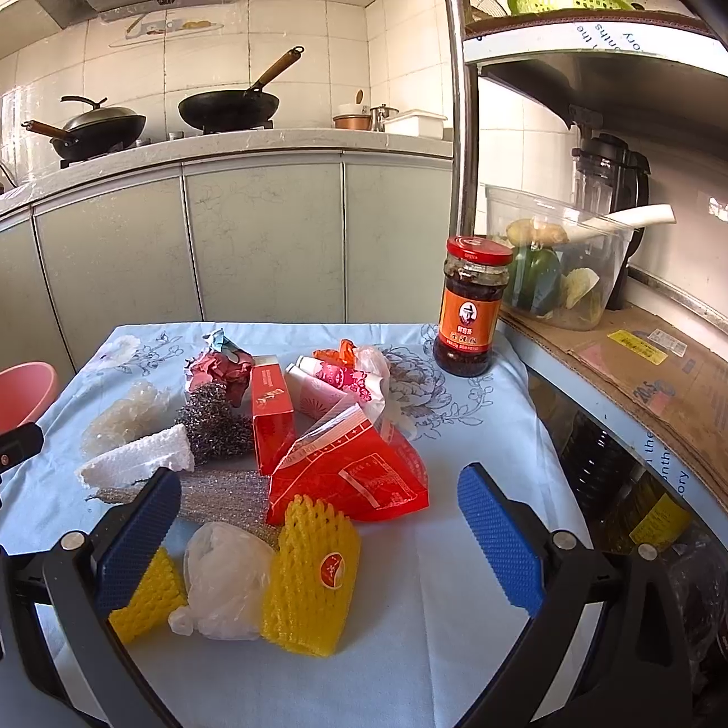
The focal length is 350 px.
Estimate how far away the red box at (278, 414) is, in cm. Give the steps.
Physical span: about 2.3 cm
Edge pixels: (253, 416), (293, 413)
Span in pixels = sqrt((293 - 253)^2 + (416 - 413)^2) = 40 px
Distance from the camera = focal length * physical span / span in pixels = 350 * 2.3 / 40 = 20.1 cm
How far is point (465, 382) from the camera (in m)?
0.334
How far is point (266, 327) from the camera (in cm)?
41.8
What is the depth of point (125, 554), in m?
0.068
